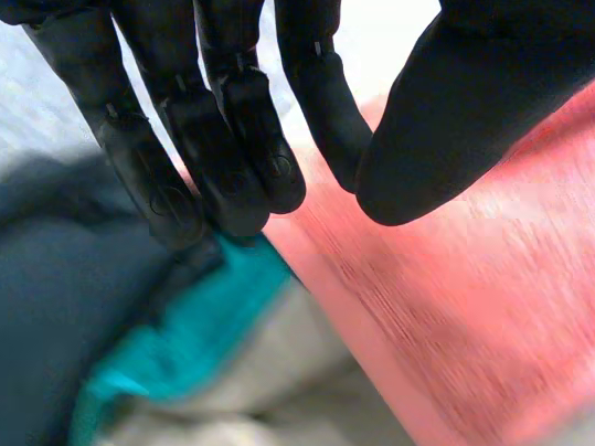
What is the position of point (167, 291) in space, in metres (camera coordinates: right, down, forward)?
(-0.064, 0.034, 0.212)

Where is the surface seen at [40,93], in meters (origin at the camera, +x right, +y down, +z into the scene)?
(-0.310, -0.157, 0.520)

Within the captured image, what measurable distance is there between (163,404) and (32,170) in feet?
0.383

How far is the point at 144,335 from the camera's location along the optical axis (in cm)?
18.8

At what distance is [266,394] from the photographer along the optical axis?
17.4 centimetres

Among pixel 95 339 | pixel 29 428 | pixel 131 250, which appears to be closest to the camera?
pixel 29 428

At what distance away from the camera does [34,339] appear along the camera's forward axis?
15.1cm

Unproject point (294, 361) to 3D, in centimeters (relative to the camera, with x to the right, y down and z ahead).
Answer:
(-0.1, 5.7, 17.5)

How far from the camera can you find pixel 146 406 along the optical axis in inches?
6.67

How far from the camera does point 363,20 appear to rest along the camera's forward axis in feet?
2.366

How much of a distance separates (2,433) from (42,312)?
42 millimetres

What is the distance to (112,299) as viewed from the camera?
180 millimetres

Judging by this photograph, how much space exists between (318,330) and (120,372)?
0.261 ft

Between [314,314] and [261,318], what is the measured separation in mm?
22

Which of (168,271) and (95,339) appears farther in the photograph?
(168,271)

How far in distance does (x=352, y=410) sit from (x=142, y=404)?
0.279 ft

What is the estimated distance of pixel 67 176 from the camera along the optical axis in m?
0.201

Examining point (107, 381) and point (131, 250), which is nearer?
point (107, 381)

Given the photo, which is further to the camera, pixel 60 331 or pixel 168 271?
pixel 168 271

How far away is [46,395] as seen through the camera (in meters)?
0.145

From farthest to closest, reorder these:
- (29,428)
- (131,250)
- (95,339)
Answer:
(131,250)
(95,339)
(29,428)

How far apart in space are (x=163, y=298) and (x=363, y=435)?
111 millimetres

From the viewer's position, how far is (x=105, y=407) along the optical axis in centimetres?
16.4
